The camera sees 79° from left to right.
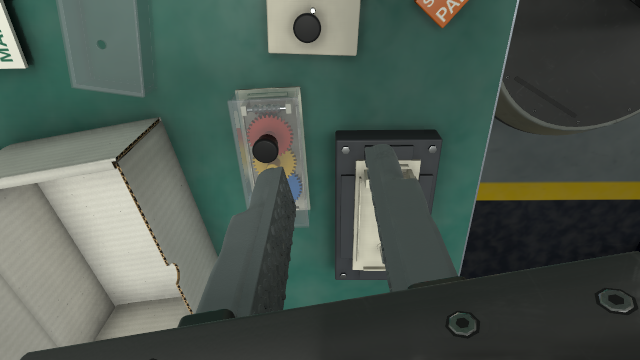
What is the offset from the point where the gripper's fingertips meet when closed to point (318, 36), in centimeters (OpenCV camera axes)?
(-0.5, -11.2, 15.0)

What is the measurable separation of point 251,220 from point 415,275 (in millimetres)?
55

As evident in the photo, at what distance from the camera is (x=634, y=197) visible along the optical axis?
1307 millimetres

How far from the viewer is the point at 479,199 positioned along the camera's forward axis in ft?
4.33

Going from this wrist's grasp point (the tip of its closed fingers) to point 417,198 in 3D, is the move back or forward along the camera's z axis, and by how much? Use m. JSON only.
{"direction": "back", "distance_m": 0.045}

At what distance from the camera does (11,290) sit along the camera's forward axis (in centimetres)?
35.2

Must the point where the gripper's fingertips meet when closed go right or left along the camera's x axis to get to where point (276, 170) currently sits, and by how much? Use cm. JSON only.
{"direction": "left", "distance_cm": 2.0}

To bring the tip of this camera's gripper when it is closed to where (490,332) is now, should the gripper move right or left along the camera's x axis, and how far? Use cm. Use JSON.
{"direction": "right", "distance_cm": 2.0}

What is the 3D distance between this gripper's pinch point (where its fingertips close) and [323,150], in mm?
228

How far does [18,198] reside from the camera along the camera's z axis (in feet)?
1.23

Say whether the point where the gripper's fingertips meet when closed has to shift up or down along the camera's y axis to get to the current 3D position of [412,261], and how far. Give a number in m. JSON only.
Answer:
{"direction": "down", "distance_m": 0.019}

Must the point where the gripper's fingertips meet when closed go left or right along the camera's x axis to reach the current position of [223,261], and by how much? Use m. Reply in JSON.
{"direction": "left", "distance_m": 0.030}

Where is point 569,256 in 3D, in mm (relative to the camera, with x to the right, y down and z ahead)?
(929, 285, 1437)

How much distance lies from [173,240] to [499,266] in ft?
4.62

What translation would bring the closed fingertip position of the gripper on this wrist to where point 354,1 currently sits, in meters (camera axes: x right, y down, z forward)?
(0.024, -0.141, 0.153)

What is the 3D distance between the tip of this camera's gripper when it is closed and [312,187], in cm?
24.7

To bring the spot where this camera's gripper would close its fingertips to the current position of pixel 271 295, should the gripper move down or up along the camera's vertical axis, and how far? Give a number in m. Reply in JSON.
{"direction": "down", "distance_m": 0.031}

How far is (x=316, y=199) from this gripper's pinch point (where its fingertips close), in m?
0.26

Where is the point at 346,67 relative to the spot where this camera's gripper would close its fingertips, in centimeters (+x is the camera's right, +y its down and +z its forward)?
(2.0, -9.8, 18.6)

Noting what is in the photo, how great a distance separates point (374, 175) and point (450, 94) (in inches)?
10.10
